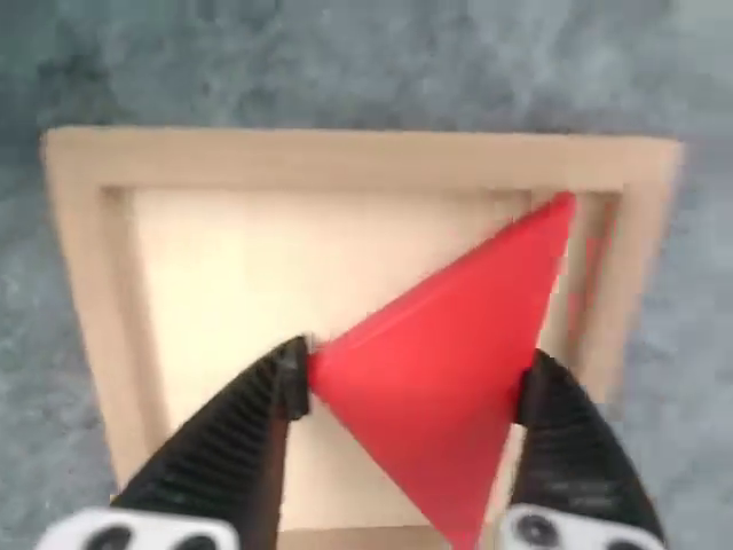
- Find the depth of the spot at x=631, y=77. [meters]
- 0.115 meters, roughly.
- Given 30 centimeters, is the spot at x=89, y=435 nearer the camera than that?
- yes
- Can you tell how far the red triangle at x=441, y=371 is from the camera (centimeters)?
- Somewhere near 12.5 centimeters.
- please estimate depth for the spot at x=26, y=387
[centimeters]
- 12.9 centimeters.
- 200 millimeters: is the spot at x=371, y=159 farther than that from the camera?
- no
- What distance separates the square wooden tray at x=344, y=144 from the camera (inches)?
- 4.1 inches.
